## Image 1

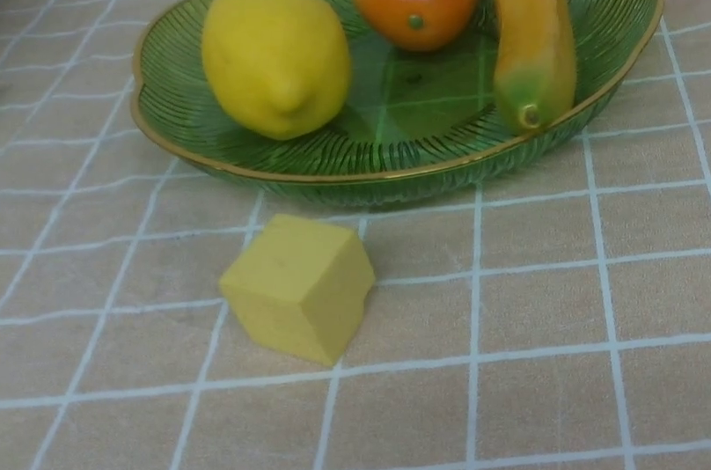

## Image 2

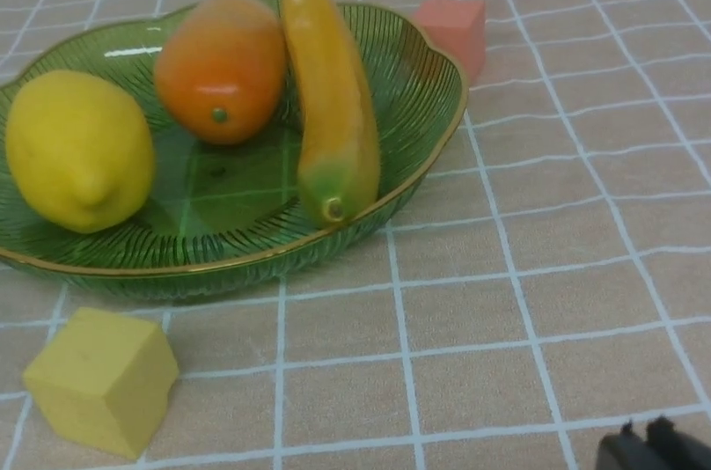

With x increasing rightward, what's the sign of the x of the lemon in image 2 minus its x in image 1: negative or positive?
negative

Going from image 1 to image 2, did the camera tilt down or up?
up

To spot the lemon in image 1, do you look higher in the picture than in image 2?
yes

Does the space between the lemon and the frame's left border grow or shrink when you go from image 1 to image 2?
shrink

